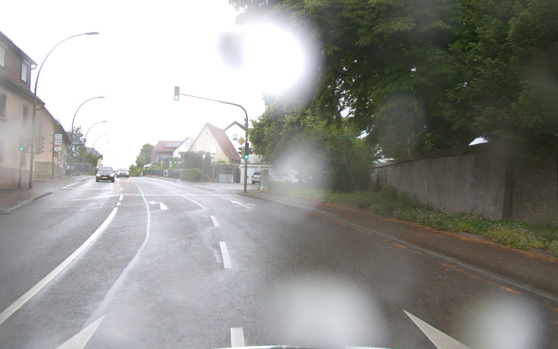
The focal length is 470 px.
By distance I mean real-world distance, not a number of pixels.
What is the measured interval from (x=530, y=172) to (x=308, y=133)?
70.2 feet

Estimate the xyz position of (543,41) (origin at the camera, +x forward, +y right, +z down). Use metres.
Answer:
(8.73, 4.84, -2.31)

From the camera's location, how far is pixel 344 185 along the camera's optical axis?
26.0 m

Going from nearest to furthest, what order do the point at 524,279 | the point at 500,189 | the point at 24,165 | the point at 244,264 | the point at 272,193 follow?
the point at 524,279 → the point at 244,264 → the point at 500,189 → the point at 272,193 → the point at 24,165

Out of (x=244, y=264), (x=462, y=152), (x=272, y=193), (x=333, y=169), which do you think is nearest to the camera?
(x=244, y=264)

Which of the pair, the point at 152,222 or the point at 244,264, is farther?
the point at 152,222

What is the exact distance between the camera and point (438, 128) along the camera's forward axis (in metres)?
17.3

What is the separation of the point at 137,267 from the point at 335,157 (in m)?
18.6

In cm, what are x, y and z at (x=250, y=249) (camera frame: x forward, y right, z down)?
(930, -65, 146)

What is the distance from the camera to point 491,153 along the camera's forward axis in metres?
13.1

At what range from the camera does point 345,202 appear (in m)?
20.3

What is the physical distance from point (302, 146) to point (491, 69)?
21071 mm

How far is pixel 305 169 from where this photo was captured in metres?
29.5

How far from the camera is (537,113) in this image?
9114 mm

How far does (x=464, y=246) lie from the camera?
925 centimetres

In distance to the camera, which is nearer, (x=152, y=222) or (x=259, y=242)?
(x=259, y=242)

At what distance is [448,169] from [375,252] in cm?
832

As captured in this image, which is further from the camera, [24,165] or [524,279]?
[24,165]

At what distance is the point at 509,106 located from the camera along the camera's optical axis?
979cm

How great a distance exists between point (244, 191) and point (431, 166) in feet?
50.4

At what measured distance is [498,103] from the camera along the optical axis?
10.4 meters

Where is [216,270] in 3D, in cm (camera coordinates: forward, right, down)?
(728, -103, 146)

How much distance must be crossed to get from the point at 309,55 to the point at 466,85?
4.36 meters
